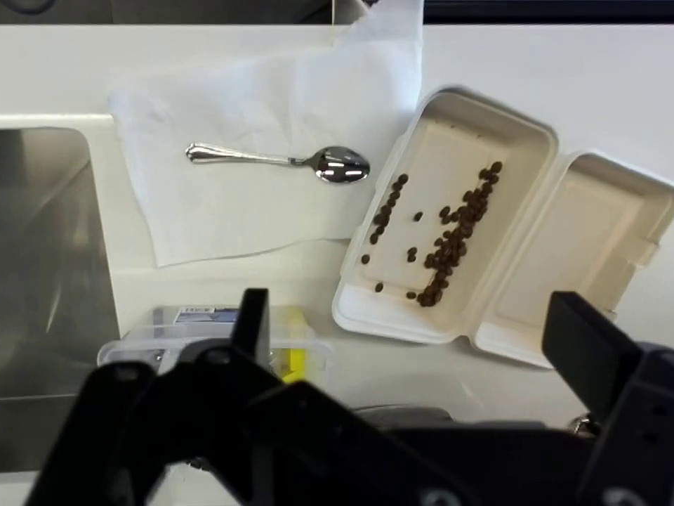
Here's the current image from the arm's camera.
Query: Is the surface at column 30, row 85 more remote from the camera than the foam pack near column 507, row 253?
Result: Nope
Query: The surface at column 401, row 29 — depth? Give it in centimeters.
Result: 45.7 cm
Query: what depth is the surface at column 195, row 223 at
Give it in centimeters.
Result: 49.8 cm
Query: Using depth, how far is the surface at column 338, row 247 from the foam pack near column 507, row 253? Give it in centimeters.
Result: 16.6 cm
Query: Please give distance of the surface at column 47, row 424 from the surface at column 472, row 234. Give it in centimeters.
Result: 51.4 cm
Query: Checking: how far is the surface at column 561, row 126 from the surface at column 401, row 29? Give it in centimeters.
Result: 18.4 cm
